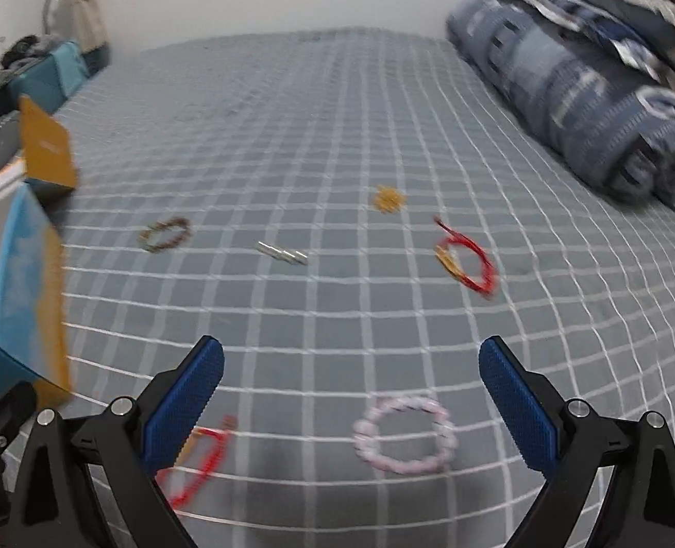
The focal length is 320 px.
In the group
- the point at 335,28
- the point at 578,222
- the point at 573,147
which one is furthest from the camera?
the point at 335,28

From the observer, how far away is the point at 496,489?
0.175m

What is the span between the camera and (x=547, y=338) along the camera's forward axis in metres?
0.254

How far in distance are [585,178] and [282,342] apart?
57.0 centimetres

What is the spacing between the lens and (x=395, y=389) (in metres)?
0.237

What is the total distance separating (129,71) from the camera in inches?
30.87

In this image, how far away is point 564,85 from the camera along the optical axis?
1.263 feet

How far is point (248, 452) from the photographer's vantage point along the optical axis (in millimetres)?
201

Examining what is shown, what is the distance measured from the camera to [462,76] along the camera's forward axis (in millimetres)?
722

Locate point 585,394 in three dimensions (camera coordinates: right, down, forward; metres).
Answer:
(0.226, 0.118, 0.212)

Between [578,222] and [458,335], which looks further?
[578,222]

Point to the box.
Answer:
(48,148)

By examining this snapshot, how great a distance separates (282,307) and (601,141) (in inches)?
20.79

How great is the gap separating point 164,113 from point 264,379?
2.232 feet

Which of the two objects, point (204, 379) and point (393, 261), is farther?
point (393, 261)

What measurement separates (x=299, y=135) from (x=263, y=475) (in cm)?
49.4

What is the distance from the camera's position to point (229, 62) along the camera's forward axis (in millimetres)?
768

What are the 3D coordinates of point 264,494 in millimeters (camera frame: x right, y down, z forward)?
(-53, 156, 180)
